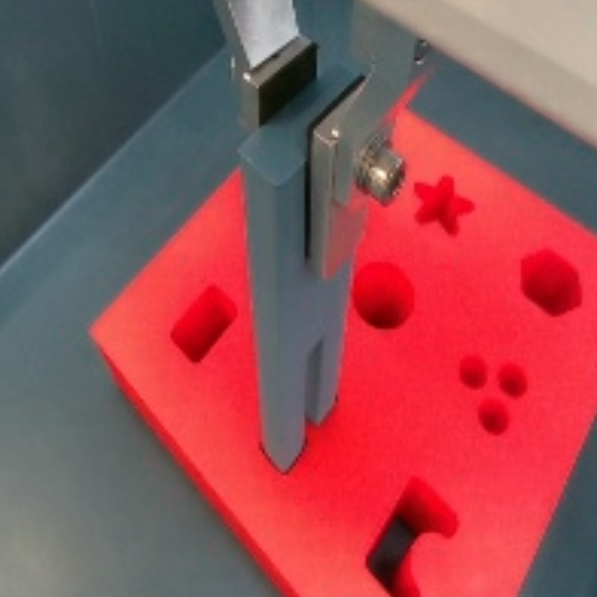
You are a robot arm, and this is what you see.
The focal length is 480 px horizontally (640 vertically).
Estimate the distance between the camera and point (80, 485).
27.1 cm

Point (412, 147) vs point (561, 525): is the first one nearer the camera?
No

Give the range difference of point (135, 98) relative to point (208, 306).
11.7 cm

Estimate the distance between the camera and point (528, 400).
24.1 cm

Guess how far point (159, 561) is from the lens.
25.3 cm

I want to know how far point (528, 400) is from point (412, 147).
14.3 cm

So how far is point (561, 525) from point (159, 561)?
22.1 cm

